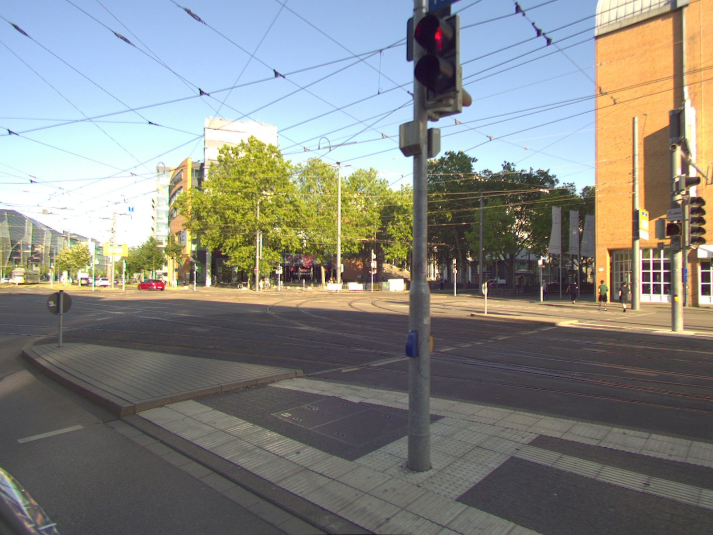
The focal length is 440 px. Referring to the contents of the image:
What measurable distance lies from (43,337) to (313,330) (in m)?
6.62

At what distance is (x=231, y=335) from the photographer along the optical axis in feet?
37.2

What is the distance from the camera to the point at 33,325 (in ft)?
44.7

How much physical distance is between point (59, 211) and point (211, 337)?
23.0 meters

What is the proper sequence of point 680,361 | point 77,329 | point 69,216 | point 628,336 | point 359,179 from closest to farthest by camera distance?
point 680,361 → point 628,336 → point 77,329 → point 69,216 → point 359,179

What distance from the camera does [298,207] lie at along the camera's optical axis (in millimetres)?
60326

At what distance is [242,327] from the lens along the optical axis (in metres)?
12.9

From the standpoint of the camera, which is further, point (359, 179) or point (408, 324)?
point (359, 179)

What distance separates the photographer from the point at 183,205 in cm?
6144

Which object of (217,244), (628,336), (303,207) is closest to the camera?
(628,336)

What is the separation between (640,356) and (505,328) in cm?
518

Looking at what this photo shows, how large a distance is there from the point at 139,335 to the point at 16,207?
71.4ft

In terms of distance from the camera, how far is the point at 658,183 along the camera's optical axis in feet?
97.4

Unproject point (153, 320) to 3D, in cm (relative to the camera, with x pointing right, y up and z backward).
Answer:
(-694, -177, -1532)

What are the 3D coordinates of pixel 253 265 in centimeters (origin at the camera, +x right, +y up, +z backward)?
(-1372, 26, -5962)

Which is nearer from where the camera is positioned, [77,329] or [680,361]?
[680,361]

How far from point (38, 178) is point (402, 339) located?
2154cm

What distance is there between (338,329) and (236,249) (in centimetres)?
5130

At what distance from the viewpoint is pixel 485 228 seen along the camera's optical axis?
4789 centimetres

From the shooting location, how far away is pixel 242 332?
1215 cm

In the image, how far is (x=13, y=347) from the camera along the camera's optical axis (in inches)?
359

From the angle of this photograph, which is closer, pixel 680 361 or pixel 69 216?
pixel 680 361

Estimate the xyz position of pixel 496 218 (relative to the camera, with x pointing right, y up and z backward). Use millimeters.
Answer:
(14378, 4894, -45483)
